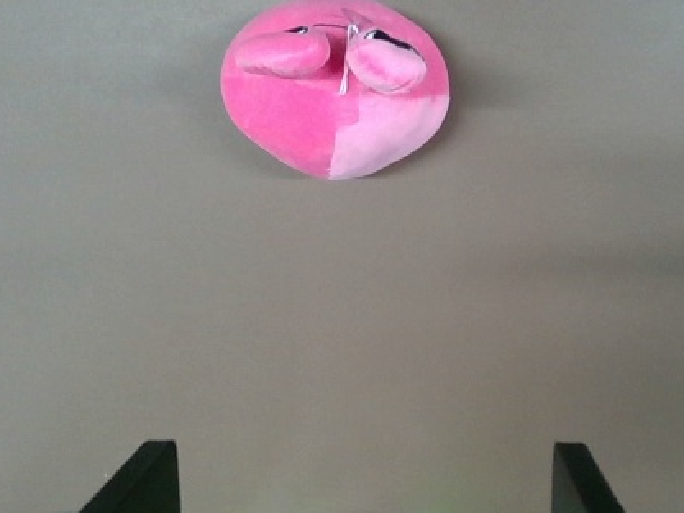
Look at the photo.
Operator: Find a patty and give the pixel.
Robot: not in this picture
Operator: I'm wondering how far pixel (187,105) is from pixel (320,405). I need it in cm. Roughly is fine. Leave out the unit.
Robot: 33
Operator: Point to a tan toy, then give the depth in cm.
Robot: no tan toy visible
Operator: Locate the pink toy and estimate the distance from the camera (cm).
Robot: (337,113), 46 centimeters
